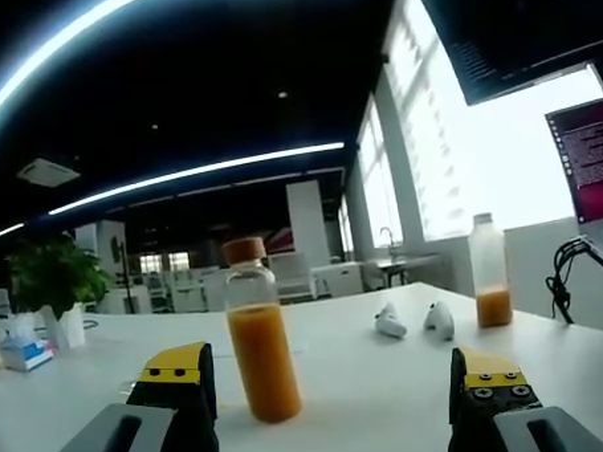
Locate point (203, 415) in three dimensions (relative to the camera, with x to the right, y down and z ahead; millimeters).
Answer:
(-31, 56, 66)

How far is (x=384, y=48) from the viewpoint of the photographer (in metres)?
2.342

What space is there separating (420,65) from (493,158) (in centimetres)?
102.4

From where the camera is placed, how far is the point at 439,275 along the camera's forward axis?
186.8 cm

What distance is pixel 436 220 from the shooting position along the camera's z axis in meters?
1.863

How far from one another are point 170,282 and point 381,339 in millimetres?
4643

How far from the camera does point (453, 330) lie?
0.427 m

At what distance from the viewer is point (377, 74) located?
2.787m

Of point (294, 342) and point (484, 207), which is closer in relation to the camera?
point (294, 342)

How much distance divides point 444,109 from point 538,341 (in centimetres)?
158.2

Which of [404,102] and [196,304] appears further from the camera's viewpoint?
[196,304]

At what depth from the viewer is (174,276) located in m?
4.350

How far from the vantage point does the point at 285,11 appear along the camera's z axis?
1965 millimetres

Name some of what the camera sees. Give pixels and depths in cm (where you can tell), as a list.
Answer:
- white table [367, 418]: 26.1 cm
- wall screen [540, 0]
- glass bottle [261, 334]

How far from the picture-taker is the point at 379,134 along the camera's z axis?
3159 mm

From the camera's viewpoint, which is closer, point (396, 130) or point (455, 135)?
point (455, 135)

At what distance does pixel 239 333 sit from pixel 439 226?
1846 millimetres

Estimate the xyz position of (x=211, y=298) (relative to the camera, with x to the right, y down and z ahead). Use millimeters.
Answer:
(-895, 712, 2601)
